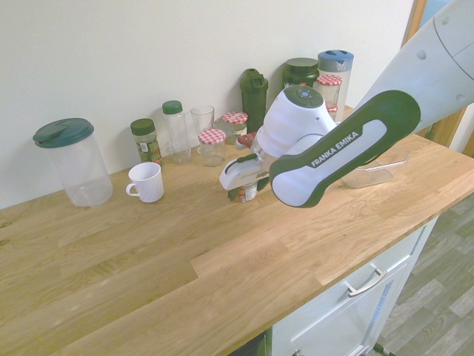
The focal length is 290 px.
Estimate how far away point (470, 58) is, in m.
0.289
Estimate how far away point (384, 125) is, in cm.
34.6
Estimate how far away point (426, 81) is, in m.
0.322
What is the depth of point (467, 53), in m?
0.289
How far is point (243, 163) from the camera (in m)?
0.603
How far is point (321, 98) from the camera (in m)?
0.500
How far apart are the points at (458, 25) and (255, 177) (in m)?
0.443
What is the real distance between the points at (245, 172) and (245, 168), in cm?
0.9
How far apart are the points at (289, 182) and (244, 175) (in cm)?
18.4
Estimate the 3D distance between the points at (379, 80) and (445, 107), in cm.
7.8
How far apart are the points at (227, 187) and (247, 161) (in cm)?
7.7
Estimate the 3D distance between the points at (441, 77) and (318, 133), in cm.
21.1
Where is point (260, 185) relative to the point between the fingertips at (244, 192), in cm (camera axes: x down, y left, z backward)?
-2.0, -4.1, -0.1
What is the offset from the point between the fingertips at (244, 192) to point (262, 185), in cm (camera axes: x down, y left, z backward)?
-1.8, -4.7, 0.6
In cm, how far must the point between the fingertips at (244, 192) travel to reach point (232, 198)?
5.1
